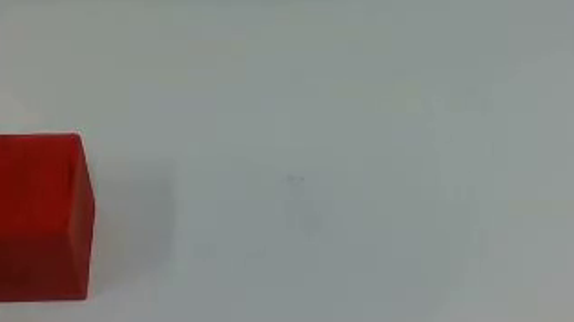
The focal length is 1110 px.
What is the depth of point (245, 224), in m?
0.47
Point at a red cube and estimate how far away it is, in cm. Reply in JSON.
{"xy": [15, 219], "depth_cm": 40.6}
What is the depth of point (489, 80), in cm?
51.9
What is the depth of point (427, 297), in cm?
44.3
